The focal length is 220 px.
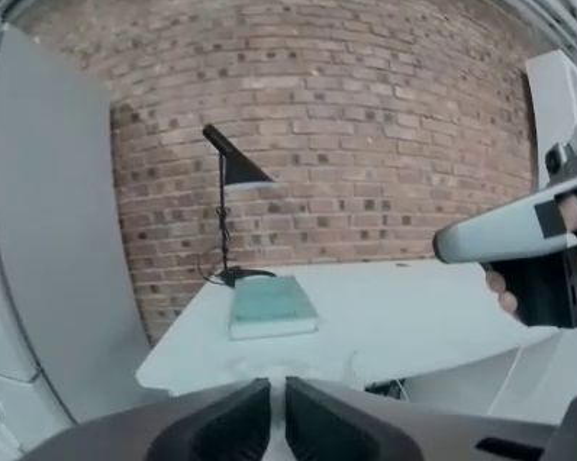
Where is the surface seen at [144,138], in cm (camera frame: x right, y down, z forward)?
(-54.4, -38.0, 74.7)

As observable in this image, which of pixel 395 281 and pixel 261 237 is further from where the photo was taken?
pixel 261 237

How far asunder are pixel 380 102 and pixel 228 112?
0.59 metres

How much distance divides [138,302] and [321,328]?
84.0 centimetres

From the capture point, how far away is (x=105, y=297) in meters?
0.55

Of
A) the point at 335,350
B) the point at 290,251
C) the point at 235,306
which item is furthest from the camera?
the point at 290,251

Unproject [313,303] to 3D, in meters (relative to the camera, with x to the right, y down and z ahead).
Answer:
(0.064, 0.176, 0.509)

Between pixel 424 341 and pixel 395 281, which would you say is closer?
pixel 424 341

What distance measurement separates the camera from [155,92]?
2.400 feet

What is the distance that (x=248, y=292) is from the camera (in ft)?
1.63

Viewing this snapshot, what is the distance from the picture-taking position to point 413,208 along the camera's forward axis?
2.914 feet

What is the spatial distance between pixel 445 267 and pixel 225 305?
34.15 inches

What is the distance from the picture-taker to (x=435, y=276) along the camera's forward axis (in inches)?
27.33

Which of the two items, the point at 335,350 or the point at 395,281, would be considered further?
the point at 395,281

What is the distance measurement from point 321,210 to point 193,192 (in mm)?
487

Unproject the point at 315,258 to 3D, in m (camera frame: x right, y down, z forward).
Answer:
(0.108, 0.111, 0.866)

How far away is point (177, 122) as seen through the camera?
75.7 centimetres

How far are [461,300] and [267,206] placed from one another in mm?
700

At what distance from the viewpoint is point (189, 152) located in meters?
0.78

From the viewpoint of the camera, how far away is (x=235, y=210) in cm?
81.6

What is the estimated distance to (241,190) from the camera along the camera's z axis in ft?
2.66

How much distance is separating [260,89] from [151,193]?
1.858 feet

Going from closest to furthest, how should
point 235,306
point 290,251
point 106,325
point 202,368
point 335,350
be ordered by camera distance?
1. point 202,368
2. point 335,350
3. point 235,306
4. point 106,325
5. point 290,251
